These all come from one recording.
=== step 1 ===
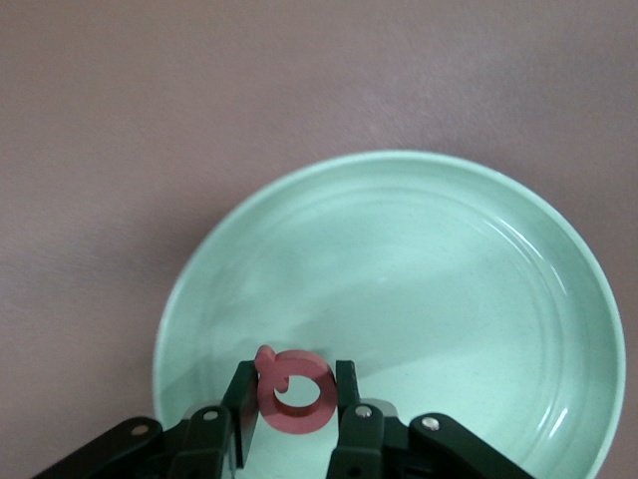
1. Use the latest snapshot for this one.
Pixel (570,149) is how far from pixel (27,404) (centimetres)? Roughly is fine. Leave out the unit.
28
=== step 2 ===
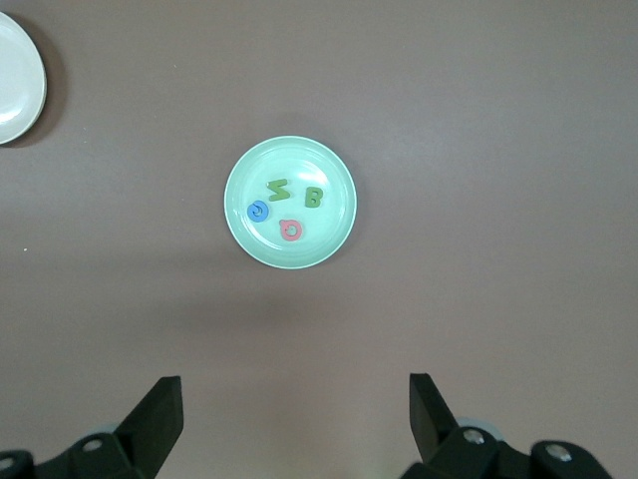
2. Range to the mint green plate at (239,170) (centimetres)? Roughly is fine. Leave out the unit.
57
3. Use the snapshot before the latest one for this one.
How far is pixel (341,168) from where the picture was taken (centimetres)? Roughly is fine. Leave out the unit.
15
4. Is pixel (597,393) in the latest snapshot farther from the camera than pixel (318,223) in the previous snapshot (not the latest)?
yes
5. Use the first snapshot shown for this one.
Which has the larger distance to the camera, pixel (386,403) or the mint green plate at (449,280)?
mint green plate at (449,280)
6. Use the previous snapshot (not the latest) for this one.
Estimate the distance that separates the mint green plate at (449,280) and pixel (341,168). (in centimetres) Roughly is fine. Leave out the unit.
7
